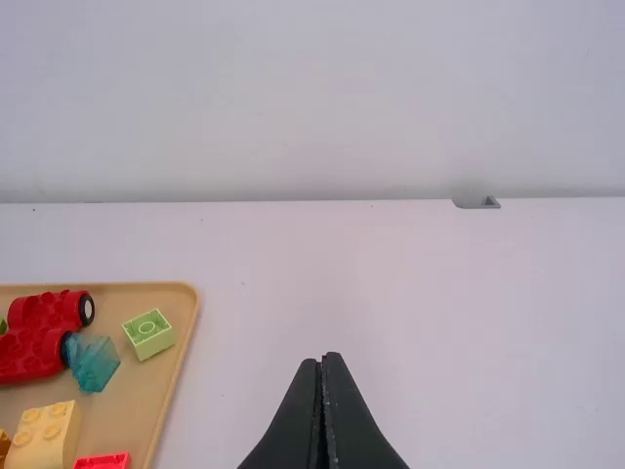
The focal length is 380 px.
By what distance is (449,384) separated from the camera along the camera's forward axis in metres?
0.305

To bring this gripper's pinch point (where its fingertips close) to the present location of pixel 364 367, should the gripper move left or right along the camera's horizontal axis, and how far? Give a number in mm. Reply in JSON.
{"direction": "right", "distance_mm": 36}

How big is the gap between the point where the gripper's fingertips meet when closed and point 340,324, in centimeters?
26.8

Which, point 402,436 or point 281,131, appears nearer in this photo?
point 402,436

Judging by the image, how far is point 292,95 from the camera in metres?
0.506

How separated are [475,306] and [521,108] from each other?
0.317 metres

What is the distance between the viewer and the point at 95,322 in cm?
35.2

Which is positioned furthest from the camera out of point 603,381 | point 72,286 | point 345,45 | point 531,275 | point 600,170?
point 600,170

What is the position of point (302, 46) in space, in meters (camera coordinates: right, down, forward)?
(-0.023, -0.240, 0.474)

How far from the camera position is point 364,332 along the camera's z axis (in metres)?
0.351

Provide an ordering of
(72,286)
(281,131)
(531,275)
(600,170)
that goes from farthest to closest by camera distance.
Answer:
1. (600,170)
2. (281,131)
3. (531,275)
4. (72,286)

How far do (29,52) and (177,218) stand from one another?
0.262m

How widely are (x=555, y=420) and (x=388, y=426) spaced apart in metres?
0.125

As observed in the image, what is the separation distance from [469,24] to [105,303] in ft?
1.714

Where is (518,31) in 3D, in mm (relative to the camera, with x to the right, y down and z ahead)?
(248, -260, 475)

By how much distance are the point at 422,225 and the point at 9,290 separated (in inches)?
18.62

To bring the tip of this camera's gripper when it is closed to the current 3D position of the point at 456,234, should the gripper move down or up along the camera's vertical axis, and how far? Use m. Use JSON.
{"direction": "up", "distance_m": 0.039}

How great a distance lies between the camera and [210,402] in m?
0.290

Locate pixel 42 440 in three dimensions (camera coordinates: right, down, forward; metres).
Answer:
(-0.176, 0.128, 0.240)

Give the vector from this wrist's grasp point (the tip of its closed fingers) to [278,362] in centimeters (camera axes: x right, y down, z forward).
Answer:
(-3.6, 7.1, 22.7)

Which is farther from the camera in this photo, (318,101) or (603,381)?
(318,101)

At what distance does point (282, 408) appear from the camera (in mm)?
67

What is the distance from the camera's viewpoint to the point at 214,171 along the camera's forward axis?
21.95 inches

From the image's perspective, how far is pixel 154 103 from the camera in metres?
0.502

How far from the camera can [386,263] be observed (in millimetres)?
439

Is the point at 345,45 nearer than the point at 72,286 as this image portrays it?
No

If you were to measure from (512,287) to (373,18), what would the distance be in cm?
35.4
